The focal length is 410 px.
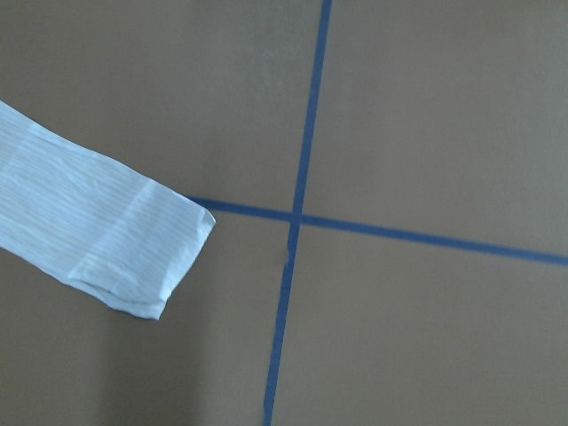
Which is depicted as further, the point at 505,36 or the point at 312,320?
the point at 505,36

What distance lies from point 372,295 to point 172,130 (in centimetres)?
25.9

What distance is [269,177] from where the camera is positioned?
413mm

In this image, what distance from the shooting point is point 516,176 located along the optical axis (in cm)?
43.5

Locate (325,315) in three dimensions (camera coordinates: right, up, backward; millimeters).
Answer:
(39, -102, -404)

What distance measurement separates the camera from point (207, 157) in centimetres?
41.0

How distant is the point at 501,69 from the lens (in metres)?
0.446

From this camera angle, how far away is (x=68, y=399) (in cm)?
37.6

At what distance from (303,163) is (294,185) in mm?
25

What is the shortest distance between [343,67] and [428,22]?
10.9 cm

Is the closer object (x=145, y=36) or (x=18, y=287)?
(x=18, y=287)

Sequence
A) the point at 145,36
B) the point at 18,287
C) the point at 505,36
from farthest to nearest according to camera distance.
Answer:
the point at 505,36
the point at 145,36
the point at 18,287

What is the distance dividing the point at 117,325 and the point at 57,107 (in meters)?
0.220

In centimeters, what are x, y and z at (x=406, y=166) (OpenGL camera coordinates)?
(12.6, 4.7, -42.6)

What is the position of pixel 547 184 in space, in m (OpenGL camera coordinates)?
(0.280, 0.029, -0.438)

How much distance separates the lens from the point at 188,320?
393mm

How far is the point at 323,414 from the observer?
39.3 cm

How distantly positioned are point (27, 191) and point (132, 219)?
0.103m

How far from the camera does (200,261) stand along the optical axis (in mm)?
400

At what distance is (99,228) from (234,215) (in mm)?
129

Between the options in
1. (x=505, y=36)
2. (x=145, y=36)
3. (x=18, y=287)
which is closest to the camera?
(x=18, y=287)

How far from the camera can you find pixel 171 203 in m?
0.400

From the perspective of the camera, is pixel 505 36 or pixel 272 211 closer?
pixel 272 211
